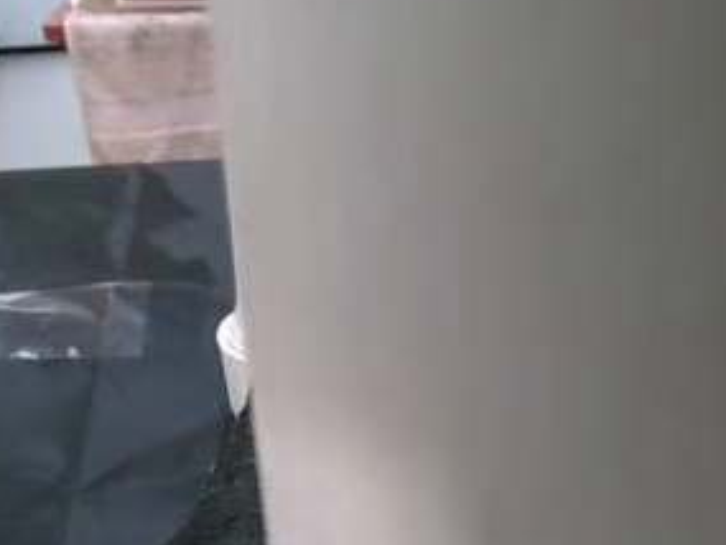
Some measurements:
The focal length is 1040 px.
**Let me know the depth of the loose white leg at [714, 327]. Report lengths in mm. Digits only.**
50

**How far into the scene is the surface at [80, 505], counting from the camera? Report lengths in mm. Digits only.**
363

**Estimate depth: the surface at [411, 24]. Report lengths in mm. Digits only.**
52

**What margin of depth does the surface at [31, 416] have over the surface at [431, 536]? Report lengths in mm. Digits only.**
354

